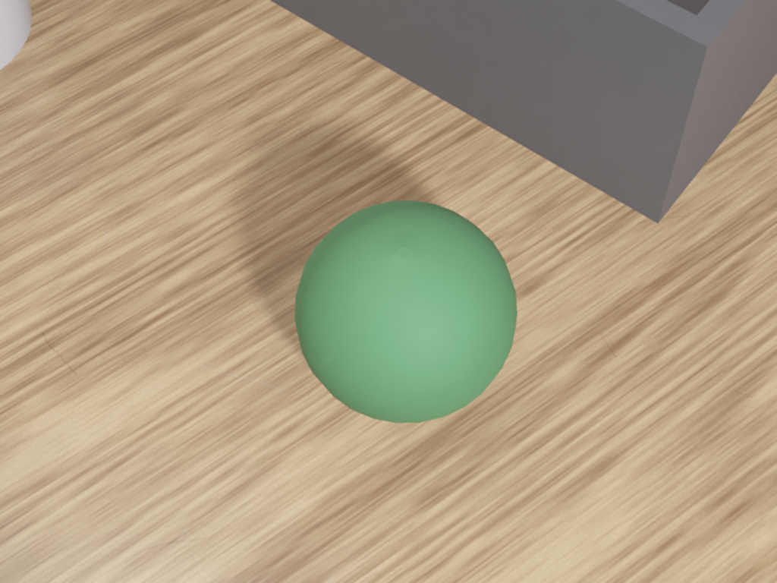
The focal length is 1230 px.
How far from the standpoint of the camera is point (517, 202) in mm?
365

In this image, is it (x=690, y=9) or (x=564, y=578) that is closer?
(x=564, y=578)

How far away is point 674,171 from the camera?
34.0 cm

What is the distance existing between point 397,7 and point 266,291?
0.306 ft

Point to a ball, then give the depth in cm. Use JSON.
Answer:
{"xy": [406, 311], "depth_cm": 28.6}

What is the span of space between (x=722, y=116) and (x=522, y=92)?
0.190 feet

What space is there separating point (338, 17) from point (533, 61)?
0.253 feet

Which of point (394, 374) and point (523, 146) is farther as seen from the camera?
point (523, 146)

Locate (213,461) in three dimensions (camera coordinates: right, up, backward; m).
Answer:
(-0.046, -0.045, -0.326)

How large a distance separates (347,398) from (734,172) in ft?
0.475

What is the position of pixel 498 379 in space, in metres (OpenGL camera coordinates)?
(0.030, -0.024, -0.336)

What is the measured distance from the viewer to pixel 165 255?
36.0 cm

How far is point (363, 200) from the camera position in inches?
14.45

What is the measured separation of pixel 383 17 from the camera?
1.226 ft

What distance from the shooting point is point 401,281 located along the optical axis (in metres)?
0.287

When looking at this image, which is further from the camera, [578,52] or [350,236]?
[578,52]

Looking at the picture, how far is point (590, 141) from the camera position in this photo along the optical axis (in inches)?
13.84

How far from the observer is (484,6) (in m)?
0.338
